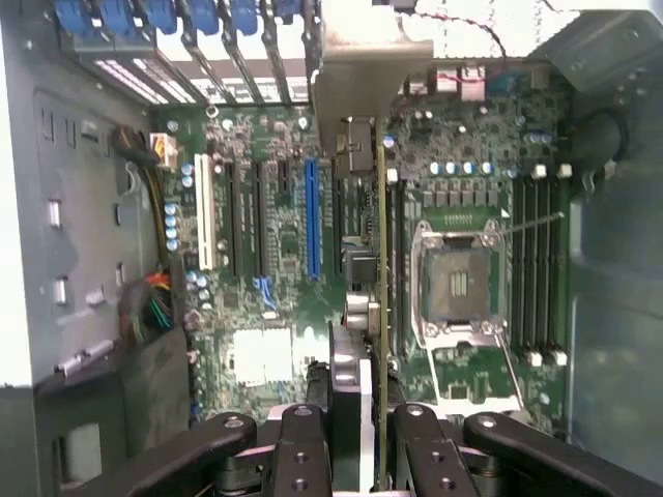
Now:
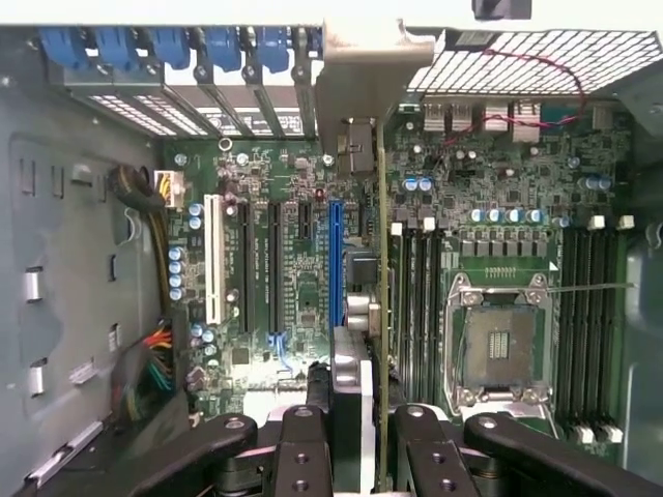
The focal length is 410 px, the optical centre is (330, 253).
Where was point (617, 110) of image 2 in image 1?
[555, 73]
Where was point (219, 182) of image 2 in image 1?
[207, 145]
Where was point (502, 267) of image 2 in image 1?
[460, 215]
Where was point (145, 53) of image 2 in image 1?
[140, 23]
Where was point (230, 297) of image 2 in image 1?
[220, 246]
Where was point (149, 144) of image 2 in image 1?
[145, 112]
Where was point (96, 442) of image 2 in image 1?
[109, 355]
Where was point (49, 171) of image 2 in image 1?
[63, 122]
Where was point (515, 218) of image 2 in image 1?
[469, 171]
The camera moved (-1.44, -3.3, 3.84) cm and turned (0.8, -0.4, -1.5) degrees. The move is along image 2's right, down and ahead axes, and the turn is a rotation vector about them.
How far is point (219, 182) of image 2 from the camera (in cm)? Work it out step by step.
Match in image 1: (207, 145)
Lens distortion: small
Without the rotation = (207, 145) rotated by (-0.8, 0.4, 1.5) degrees = (213, 148)
Shift in y = 148 - 182 = -34 px
Pixels from centre = 148 - 253 = -105 px
Depth = (focal length * move down - pixels from centre * move ahead) / shift = (410 * (-3.3) - (-105) * 3.84) / (-34) = (-1353 - (-403.2)) / (-34) = -949.8 / (-34) = 27.9 cm
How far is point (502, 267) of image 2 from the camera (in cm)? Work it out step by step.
Match in image 1: (460, 215)
Lens distortion: small
Without the rotation = (460, 215) rotated by (-0.8, 0.4, 1.5) degrees = (464, 224)
Shift in y = 224 - 267 = -43 px
Pixels from centre = 224 - 253 = -29 px
Depth = (focal length * move down - pixels from centre * move ahead) / shift = (410 * (-3.3) - (-29) * 3.84) / (-43) = (-1353 - (-111.36)) / (-43) = -1241.64 / (-43) = 28.9 cm
